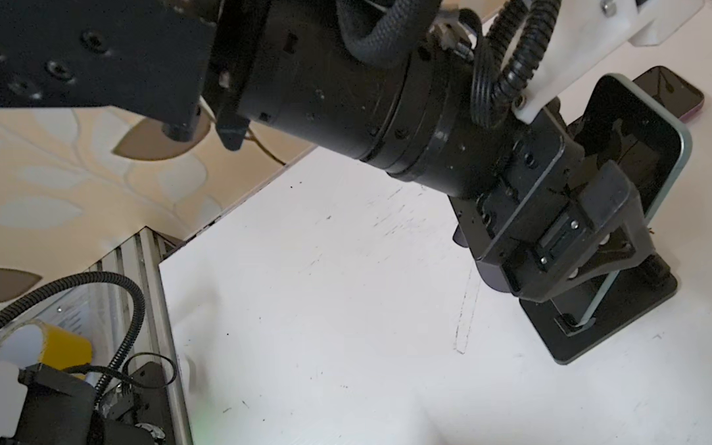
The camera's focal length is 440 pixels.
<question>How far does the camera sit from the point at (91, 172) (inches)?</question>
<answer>approximately 24.6 in</answer>
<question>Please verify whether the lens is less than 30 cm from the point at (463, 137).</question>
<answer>yes</answer>
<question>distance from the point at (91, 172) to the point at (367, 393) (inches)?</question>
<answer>approximately 17.2 in</answer>
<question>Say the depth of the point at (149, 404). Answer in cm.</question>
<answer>approximately 49.3 cm</answer>
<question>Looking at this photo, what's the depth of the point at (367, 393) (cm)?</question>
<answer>approximately 38.9 cm</answer>
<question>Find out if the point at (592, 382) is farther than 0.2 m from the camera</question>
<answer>yes</answer>
